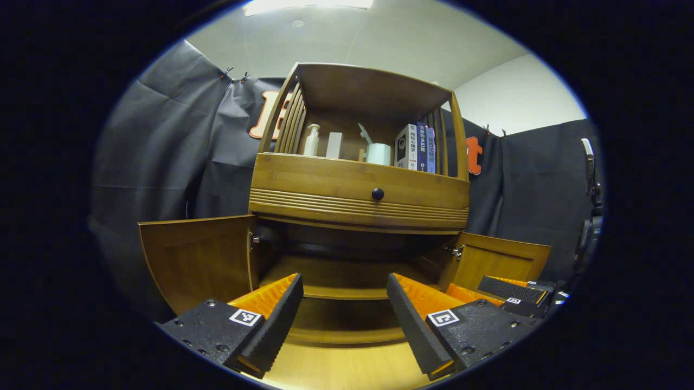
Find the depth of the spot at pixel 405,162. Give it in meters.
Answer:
0.592 m
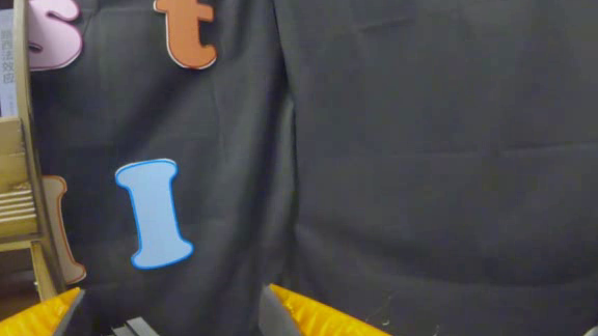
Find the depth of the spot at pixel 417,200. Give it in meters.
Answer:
0.762 m
